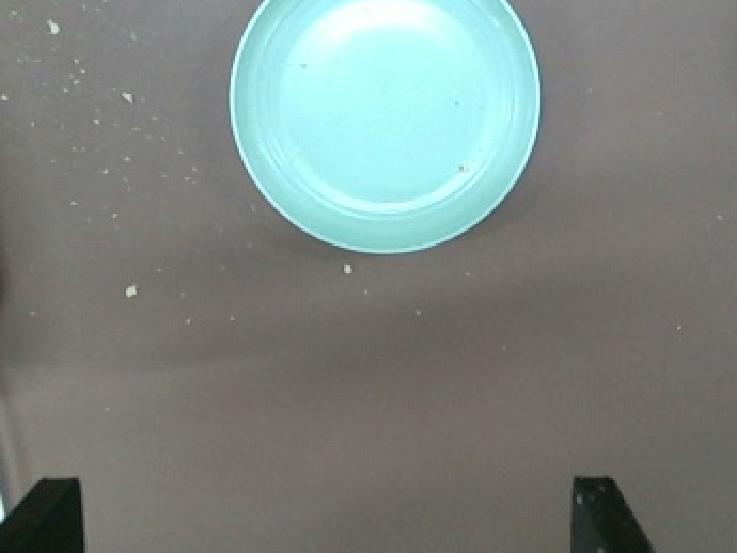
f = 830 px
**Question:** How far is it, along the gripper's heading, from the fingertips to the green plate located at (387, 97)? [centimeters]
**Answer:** Along where the gripper points, the separation between its tips and the green plate located at (387, 97) is 39.1 centimeters.

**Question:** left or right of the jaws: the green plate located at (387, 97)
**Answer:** In the photo, the green plate located at (387, 97) is found to the right of the gripper.

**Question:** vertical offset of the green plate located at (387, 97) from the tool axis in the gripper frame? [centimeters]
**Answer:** The TCP, moving up or down in the tool frame to center on the green plate located at (387, 97), needs to go 8.4 centimeters up.

